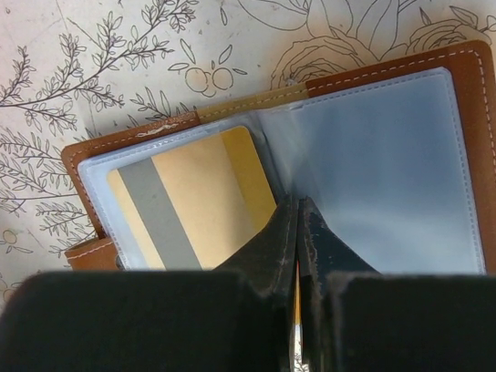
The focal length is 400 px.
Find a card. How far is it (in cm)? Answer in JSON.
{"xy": [193, 196], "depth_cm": 14.5}
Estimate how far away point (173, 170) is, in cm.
14.3
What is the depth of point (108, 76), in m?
0.154
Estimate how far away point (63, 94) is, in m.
0.162
